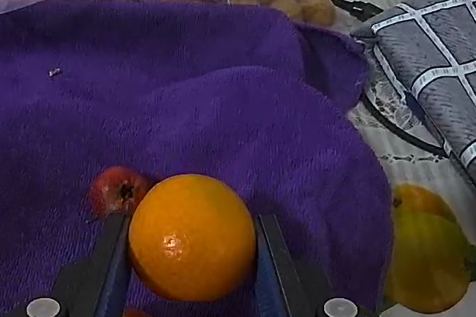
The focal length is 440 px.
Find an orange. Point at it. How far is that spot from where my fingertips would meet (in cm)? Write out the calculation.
Where the fingertips would meet: at (194, 236), depth ~ 12.9 cm
Orange: at (192, 242), depth ~ 9.9 cm
Ahead = object depth - fingertip depth = 9.9 - 12.9 = -3.0 cm
Right of the fingertips ~ -0.1 cm
Down from the fingertips ~ -0.7 cm
Straight-line distance = sqrt(ahead**2 + right**2 + down**2) = sqrt((-3.0)**2 + (-0.1)**2 + (-0.7)**2) = 3.1 cm
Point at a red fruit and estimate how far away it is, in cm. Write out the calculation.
Pixel: (118, 188)
Edges: (96, 216), (132, 170)
Size in the image = sqrt((132 - 96)**2 + (216 - 170)**2) = 58 px
Physical size ~ 2.2 cm
Depth = focal length * physical size / size in the image = 440 * 2.2 / 58 = 16.7 cm
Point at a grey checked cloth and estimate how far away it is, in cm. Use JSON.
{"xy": [439, 45], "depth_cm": 19.5}
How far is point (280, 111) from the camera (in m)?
0.164
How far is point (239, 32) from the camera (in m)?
0.214
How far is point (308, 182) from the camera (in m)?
0.139
